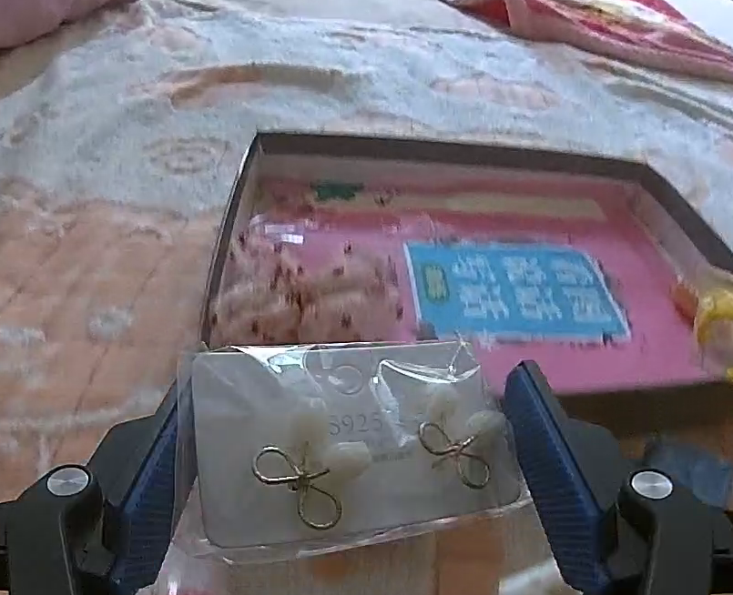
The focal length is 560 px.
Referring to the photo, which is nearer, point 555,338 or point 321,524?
point 321,524

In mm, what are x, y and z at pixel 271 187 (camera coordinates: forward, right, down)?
(372, -64, -74)

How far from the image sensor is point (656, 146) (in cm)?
52.6

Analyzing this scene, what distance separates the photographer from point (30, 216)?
0.317 metres

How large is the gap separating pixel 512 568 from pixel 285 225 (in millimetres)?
236

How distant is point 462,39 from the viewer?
698 mm

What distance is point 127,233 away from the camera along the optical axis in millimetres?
320

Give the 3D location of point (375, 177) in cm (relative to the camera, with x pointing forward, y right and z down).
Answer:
(38.7, 0.6, -8.4)

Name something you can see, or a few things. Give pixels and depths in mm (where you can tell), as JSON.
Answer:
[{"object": "fluffy cream-and-peach bed blanket", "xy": [12, 220], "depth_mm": 311}, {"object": "clear glossy plastic sleeve", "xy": [352, 458]}, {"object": "blue printed panel", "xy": [517, 293], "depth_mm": 306}]

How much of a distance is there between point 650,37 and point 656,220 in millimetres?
739

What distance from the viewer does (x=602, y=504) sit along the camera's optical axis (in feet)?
0.245

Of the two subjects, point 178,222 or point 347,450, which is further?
point 178,222

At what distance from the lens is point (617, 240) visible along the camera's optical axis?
1.209ft

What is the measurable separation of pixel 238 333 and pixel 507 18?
77.2cm

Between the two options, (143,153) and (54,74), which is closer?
(143,153)

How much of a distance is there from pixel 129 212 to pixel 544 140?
1.205 ft

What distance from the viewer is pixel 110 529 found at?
0.070 metres

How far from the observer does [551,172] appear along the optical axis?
395 millimetres
